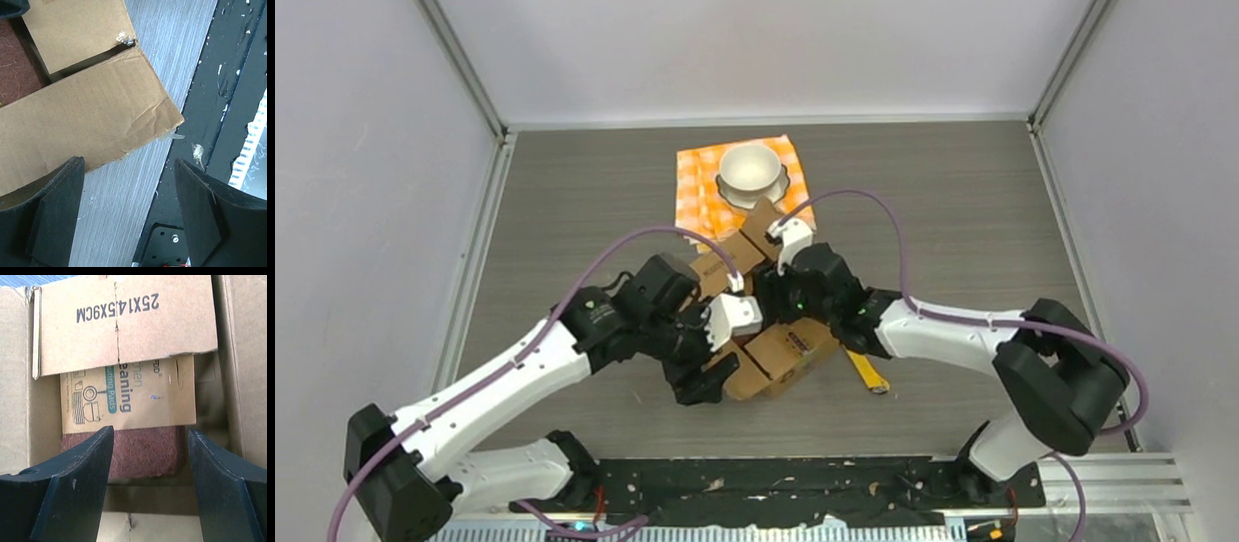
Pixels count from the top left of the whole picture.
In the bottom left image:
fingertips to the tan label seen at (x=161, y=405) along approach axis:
1.0 inches
